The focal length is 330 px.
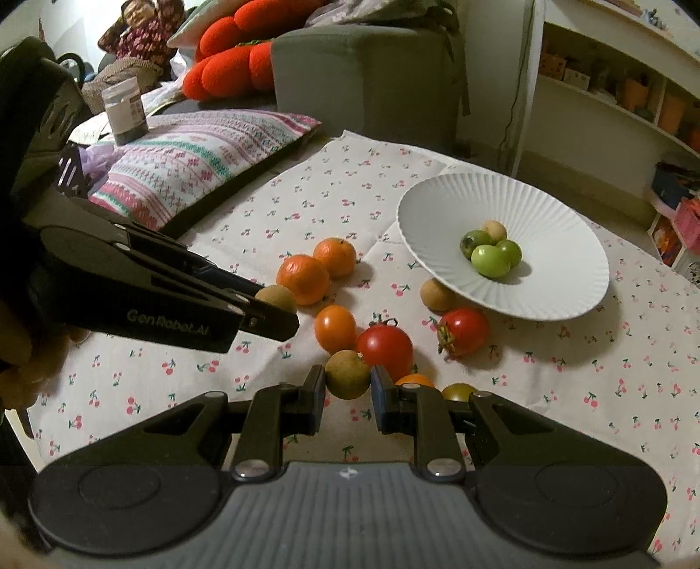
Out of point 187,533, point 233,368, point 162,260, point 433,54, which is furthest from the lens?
point 433,54

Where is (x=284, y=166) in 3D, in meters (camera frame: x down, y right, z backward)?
(-0.193, -0.094, -0.446)

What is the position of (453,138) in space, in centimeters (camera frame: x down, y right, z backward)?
(-60.6, 40.5, -109.3)

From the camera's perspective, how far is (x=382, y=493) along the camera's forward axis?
50 millimetres

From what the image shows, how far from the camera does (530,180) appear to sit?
3.576ft

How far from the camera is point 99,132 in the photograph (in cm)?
82.9

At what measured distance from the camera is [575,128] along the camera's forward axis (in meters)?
0.902

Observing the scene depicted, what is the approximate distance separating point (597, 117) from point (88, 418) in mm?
1530

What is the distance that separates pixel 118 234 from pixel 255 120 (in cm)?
40.8

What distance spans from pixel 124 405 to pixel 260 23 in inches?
31.36

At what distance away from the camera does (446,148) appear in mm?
1013

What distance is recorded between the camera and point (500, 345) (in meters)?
0.234

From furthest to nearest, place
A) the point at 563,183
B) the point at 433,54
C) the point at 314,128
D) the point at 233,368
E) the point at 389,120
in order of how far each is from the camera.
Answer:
the point at 563,183, the point at 433,54, the point at 389,120, the point at 314,128, the point at 233,368

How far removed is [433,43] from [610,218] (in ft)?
3.182

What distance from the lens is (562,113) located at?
891 millimetres

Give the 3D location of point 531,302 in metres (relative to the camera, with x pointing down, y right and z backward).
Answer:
(0.004, 0.143, -0.224)

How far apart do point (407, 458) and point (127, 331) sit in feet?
0.555

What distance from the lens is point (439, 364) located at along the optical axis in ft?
0.747

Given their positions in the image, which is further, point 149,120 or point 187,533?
point 149,120

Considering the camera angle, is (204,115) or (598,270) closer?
(598,270)

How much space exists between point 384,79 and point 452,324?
449 millimetres

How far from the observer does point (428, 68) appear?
57.9 centimetres

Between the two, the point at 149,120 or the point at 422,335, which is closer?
the point at 422,335
